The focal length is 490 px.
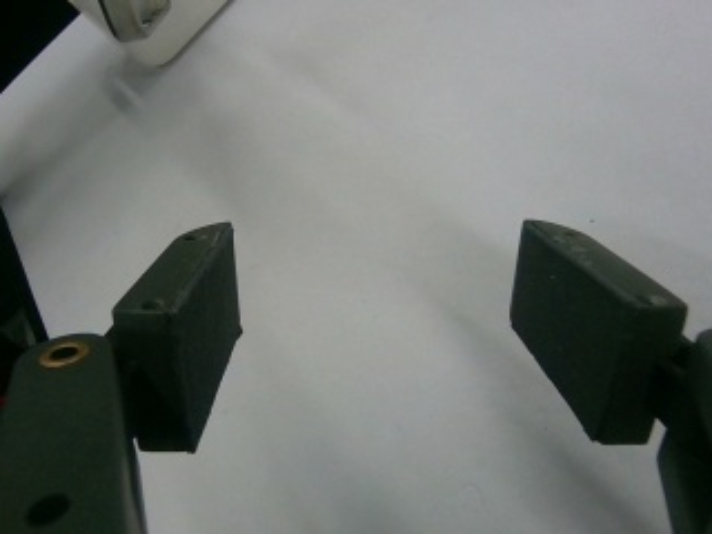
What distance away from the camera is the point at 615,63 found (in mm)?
177

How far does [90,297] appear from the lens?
25.2cm

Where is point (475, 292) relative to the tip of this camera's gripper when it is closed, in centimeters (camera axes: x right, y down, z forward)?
(3.3, 0.2, 4.6)

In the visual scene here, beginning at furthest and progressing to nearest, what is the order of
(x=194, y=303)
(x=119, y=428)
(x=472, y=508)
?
(x=472, y=508)
(x=194, y=303)
(x=119, y=428)

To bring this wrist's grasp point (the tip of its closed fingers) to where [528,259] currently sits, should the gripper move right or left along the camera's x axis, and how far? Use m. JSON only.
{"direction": "right", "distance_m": 0.031}

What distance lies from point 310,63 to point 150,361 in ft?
0.746

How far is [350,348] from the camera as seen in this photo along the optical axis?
0.169 m

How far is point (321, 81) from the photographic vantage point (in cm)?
25.1

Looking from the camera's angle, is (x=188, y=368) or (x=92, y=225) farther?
(x=92, y=225)

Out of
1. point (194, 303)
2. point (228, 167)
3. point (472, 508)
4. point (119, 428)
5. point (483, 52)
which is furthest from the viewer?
point (228, 167)

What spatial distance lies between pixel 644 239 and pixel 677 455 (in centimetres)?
8.9

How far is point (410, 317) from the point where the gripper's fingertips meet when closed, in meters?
0.055

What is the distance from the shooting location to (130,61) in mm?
373

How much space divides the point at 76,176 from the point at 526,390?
318mm

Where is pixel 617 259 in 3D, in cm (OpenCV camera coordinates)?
(4.6, -0.1, 8.7)

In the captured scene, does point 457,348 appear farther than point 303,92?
No

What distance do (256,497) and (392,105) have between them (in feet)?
0.549

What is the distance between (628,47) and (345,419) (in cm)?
16.6

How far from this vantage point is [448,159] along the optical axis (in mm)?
190

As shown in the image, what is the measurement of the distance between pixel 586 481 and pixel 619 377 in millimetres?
61

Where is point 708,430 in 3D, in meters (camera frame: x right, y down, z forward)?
(0.045, 0.021, 0.062)

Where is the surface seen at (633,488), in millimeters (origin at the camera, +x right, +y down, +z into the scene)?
(66, 53, 117)

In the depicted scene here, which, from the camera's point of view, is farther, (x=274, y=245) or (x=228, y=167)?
(x=228, y=167)

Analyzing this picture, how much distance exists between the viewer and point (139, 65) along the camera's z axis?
361mm

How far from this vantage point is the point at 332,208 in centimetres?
20.4

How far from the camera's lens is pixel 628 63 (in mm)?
174

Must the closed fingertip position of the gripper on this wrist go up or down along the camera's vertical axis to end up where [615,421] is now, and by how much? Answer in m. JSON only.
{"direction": "down", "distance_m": 0.019}
